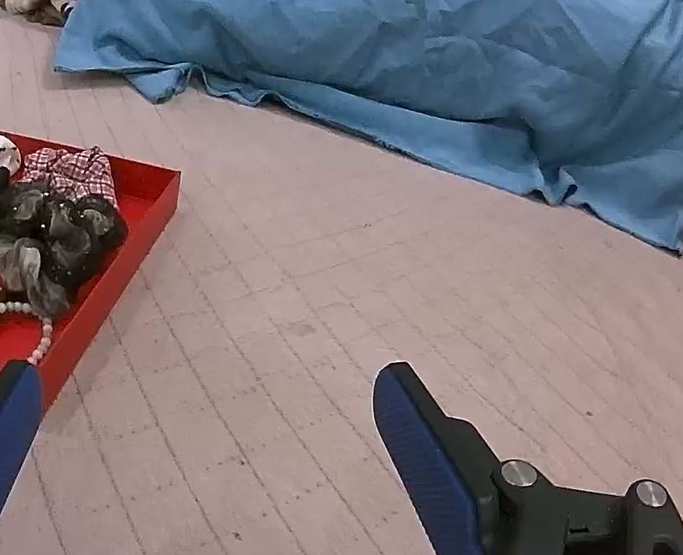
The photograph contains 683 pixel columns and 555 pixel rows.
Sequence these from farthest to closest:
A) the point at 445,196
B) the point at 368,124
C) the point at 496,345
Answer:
1. the point at 368,124
2. the point at 445,196
3. the point at 496,345

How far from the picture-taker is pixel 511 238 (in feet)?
1.689

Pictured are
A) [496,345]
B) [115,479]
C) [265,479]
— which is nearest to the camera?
[115,479]

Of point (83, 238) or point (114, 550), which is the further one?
point (83, 238)

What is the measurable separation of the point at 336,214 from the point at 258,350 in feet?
0.615

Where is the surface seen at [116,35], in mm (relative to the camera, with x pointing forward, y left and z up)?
(595, 297, 336)

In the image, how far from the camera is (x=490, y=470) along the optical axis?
8.6cm

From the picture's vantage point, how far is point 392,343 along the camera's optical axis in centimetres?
35.3

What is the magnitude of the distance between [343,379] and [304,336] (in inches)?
1.60

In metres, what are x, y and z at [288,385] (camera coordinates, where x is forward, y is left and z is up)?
(0.297, 0.029, -0.064)

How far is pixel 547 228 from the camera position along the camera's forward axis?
0.559 metres

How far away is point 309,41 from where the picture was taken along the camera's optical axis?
597 mm

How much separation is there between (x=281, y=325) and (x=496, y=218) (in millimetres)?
311

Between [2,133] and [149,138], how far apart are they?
6.28 inches

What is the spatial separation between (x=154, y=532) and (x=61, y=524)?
0.043 m

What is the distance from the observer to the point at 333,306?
36.4 centimetres

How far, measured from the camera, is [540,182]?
2.038 feet

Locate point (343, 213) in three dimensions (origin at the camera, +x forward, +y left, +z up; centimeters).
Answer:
(46.8, -0.2, 5.9)

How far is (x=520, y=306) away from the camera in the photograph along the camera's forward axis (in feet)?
1.399

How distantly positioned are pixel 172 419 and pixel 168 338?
0.061 meters

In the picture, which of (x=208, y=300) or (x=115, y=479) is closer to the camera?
(x=115, y=479)

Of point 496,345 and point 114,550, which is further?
point 496,345

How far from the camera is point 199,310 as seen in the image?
1.058ft
